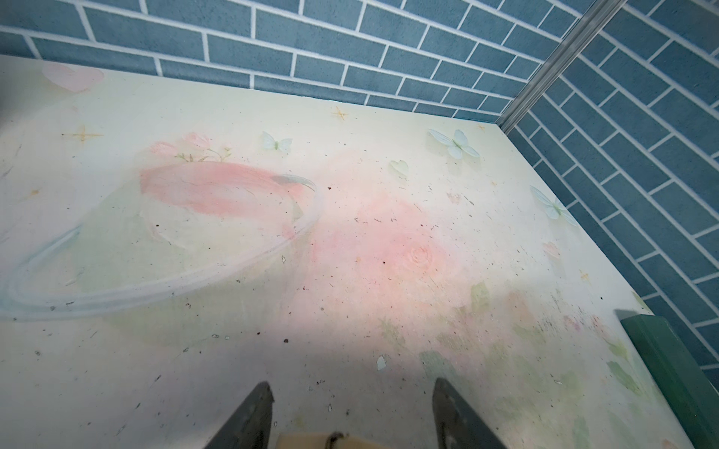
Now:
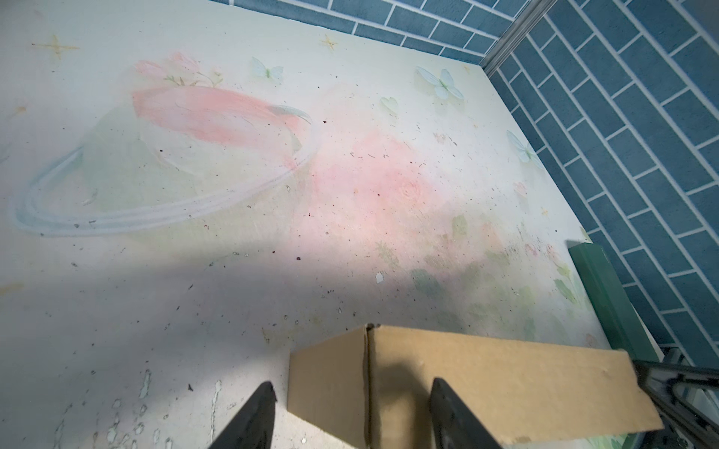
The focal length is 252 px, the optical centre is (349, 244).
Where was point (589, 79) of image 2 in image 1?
[618, 132]
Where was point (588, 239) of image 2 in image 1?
[644, 308]
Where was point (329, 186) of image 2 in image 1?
[328, 255]
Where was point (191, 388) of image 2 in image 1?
out of view
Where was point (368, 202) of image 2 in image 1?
[372, 271]
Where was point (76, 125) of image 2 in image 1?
[82, 204]
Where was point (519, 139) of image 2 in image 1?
[545, 194]
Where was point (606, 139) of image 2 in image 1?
[649, 194]
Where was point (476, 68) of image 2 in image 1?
[492, 127]
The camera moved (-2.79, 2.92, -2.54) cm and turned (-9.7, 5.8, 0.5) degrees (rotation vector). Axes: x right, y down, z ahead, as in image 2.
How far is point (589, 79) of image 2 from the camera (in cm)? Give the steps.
In image 1: (618, 132)
Lens distortion: small, but non-square pixels can throw off triangulation
Depth by eye ≈ 54.9 cm
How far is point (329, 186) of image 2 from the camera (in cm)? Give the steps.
In image 1: (328, 255)
Lens distortion: small
Corrected for the turn = (328, 255) rotated by (9.7, -5.8, -0.5) degrees = (302, 212)
Disparity in x = 302 − 329 = -27 px
Pixels from centre = 302 − 349 = -47 px
Depth = (focal length × move right − pixels from centre × move ahead) ÷ disparity = (252 × (-2.79) − (-47) × (-2.54)) ÷ (-27) = (-703.08 − 119.38) ÷ (-27) = -822.46 ÷ (-27) = 30.5 cm
